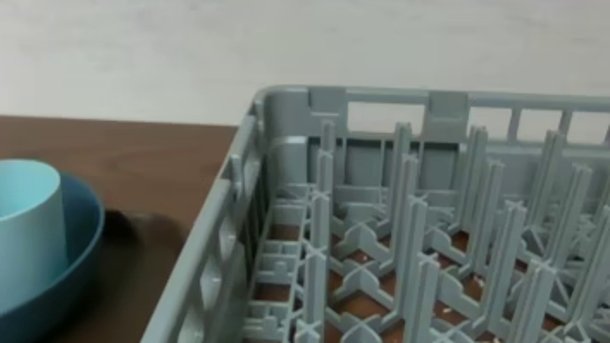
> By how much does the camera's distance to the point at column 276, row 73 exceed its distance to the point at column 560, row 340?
28.5 cm
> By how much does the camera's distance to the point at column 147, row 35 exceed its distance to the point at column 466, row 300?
24.2 cm
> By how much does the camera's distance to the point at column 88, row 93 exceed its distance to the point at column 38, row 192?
29.2 cm
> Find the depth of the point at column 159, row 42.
59.1 cm
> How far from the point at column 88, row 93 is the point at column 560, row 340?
52.9 cm
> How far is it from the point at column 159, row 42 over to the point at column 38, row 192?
29.7 cm
